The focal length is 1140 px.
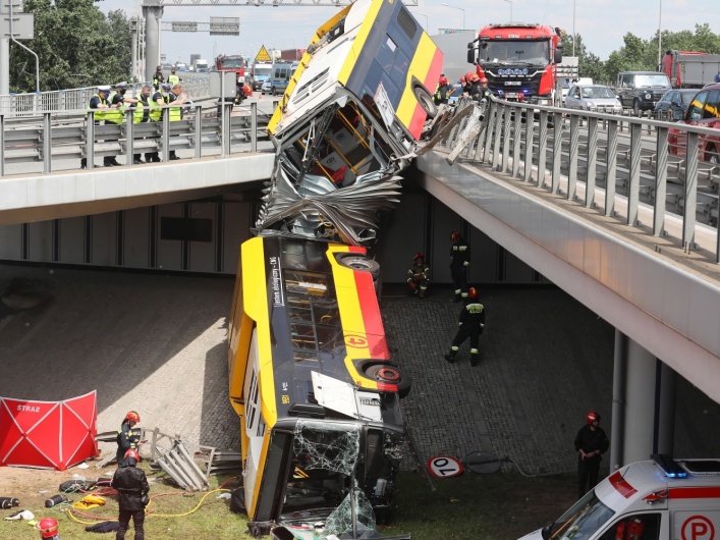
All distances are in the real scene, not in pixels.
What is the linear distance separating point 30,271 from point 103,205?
9696 mm

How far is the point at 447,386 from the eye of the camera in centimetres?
1977

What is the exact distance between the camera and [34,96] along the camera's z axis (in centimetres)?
2701

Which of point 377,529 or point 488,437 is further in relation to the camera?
point 488,437

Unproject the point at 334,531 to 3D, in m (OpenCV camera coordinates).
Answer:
(-0.29, 3.00, 13.09)

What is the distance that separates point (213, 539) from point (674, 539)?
595cm

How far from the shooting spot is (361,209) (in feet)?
64.7

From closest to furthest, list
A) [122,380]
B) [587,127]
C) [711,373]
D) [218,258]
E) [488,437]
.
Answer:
[711,373] → [587,127] → [488,437] → [122,380] → [218,258]

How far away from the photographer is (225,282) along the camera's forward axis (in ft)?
87.0

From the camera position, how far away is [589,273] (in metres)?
10.8

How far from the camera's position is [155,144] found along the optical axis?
1989cm

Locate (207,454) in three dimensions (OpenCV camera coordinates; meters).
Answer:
(-2.40, 2.90, 17.92)

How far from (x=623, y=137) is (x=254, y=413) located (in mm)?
6083

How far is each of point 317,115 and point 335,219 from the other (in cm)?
213

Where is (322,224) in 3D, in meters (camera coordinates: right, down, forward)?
(-0.65, -0.79, 19.78)

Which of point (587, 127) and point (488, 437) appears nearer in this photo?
point (587, 127)

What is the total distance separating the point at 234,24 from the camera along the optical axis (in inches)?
2997

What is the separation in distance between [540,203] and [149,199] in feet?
34.2

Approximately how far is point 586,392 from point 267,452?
301 inches

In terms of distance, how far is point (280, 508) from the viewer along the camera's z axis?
13663 millimetres

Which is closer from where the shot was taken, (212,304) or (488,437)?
(488,437)

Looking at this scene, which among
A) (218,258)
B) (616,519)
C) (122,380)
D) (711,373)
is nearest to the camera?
(711,373)

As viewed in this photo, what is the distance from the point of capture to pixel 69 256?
28069 millimetres
